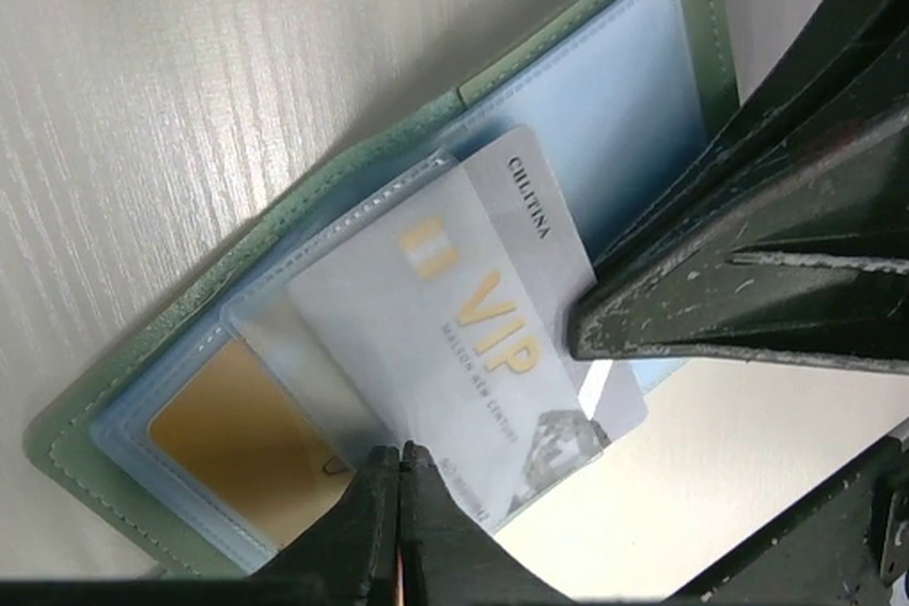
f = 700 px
Tell me how wide the silvery VIP card at <419, 305> is.
5.6 cm
Need the closer of the silvery VIP card at <419, 305> and the card holder at <59, 444> to the camera.
the card holder
How long would a straight line from the silvery VIP card at <419, 305> to the card holder at <59, 444> be?
7.1 cm
